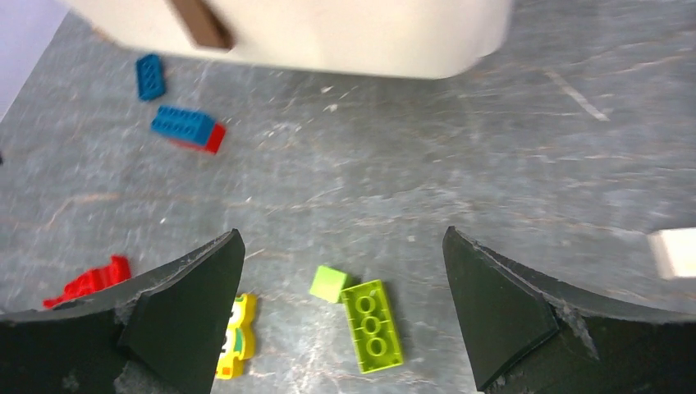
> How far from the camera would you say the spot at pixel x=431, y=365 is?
27.1 centimetres
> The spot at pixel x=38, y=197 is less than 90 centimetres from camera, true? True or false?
True
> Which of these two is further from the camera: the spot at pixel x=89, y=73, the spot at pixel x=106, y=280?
The spot at pixel x=89, y=73
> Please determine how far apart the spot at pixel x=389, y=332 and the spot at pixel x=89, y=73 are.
54.2 centimetres
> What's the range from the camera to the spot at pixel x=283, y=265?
33.0 centimetres
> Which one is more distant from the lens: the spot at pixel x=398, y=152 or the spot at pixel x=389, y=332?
The spot at pixel x=398, y=152
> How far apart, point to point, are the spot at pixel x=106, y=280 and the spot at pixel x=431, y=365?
33.1 centimetres
